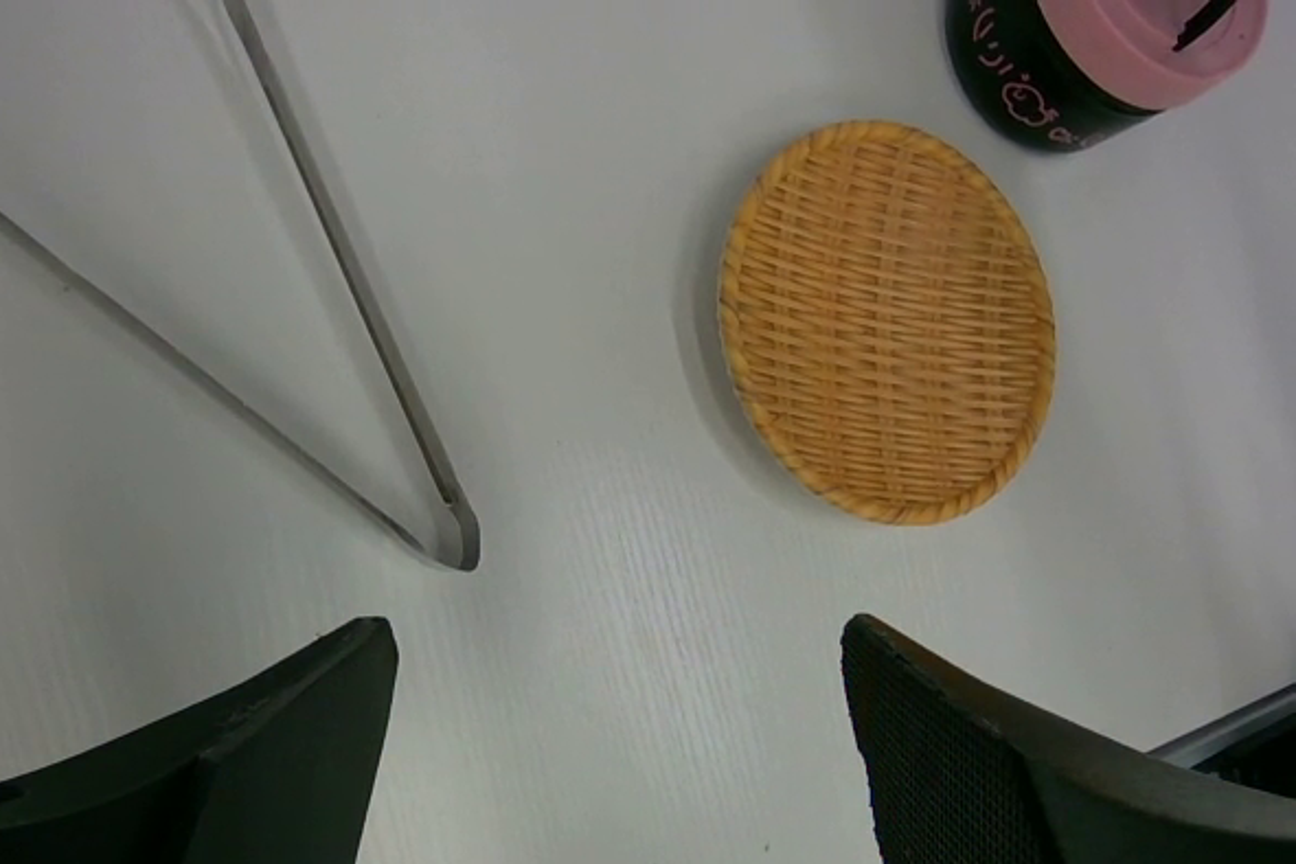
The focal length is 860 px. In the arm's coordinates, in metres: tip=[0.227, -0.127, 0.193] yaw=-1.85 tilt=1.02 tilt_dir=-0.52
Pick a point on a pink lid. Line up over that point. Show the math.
Pink lid: at (1117, 42)
Where the gripper would land: (443, 625)
Error right in the image ≈ 0.264 m
Error up in the image ≈ 0.243 m
Image right, in the arm's axes = (cos(yaw), sin(yaw)) = (cos(-1.85), sin(-1.85)) = (-0.276, -0.961)
Image up, in the arm's axes = (-sin(yaw), cos(yaw)) = (0.961, -0.276)
Move = error right × image right + error up × image up = 0.264 × (-0.276, -0.961) + 0.243 × (0.961, -0.276) = (0.161, -0.321) m
Goal = tip + move = (0.227, -0.127) + (0.161, -0.321) = (0.388, -0.448) m
Distance to move = √(0.161² + (-0.321)²) = 0.359 m
Lined up already (within 0.02 m)? 0.359 ≥ 0.02, so no
